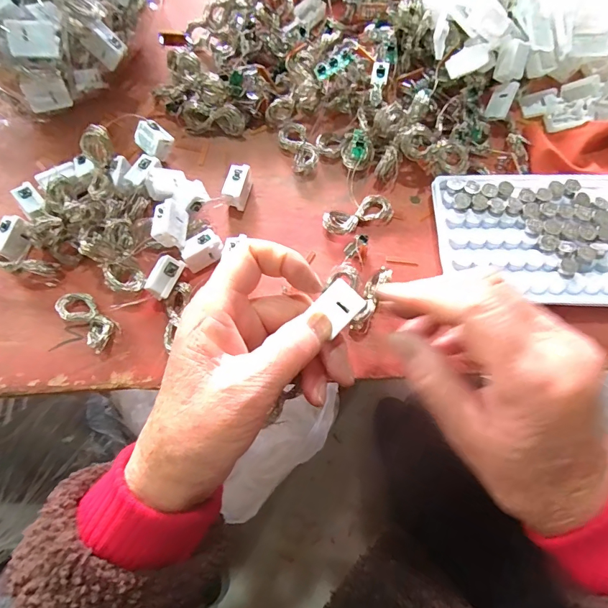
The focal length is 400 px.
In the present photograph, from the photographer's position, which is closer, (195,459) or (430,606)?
(195,459)

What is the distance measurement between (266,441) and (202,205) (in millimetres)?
434

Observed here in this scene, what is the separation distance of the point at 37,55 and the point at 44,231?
0.12 m

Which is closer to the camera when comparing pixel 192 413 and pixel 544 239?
pixel 192 413

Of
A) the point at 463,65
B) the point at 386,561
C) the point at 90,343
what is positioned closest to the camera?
the point at 90,343

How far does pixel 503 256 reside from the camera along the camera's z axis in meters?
0.26

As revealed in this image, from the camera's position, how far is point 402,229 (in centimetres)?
28.8

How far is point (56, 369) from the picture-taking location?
0.842 ft

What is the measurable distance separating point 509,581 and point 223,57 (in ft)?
1.44

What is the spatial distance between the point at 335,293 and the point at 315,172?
0.14m

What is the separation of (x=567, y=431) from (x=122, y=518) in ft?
0.60

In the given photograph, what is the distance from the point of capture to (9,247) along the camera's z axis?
0.890 ft

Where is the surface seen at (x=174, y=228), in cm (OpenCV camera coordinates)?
(-8.2, -4.8, 25.8)

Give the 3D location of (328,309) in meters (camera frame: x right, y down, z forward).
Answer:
(0.012, 0.003, 0.200)

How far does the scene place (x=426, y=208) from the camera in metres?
0.29

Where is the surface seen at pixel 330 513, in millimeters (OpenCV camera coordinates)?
(45, 360, 694)

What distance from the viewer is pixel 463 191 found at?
27.6cm

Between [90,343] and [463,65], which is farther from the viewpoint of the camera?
[463,65]

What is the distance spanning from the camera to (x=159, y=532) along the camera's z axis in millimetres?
186

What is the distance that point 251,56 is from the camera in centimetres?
32.4

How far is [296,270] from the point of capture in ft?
0.67

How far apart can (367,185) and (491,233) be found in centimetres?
9.3

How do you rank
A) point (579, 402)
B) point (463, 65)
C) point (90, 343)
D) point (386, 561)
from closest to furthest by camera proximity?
point (579, 402) < point (90, 343) < point (463, 65) < point (386, 561)
